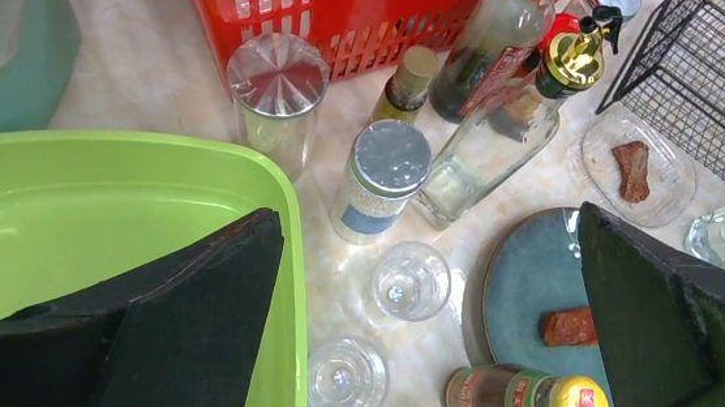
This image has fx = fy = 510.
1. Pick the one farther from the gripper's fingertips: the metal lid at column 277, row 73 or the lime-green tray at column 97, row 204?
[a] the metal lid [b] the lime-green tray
b
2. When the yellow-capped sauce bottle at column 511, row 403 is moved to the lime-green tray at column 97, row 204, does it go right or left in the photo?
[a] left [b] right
a
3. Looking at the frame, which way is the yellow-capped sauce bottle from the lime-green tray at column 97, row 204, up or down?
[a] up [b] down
b
